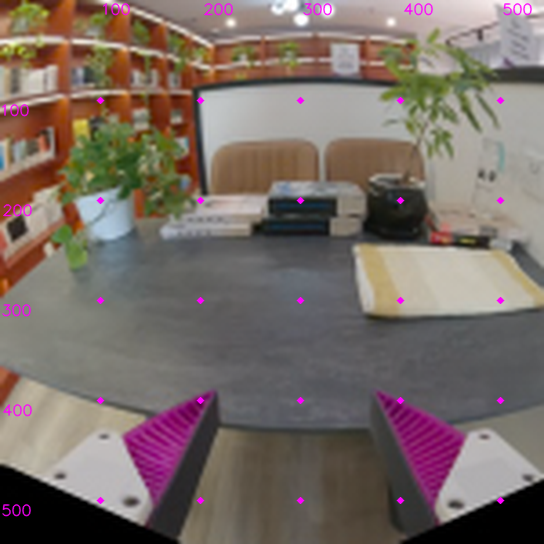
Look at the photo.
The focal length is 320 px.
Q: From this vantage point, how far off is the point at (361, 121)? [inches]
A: around 59.1 inches
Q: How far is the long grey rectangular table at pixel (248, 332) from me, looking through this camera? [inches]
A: around 16.3 inches
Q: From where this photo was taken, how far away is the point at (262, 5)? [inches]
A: around 109.1 inches
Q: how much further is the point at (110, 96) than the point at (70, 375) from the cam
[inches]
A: around 73.5 inches
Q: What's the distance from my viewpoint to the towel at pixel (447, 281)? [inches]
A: around 17.9 inches
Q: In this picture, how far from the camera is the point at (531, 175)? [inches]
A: around 20.0 inches
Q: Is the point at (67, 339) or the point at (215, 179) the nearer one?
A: the point at (67, 339)
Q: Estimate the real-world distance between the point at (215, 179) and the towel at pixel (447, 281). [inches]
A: around 37.4 inches
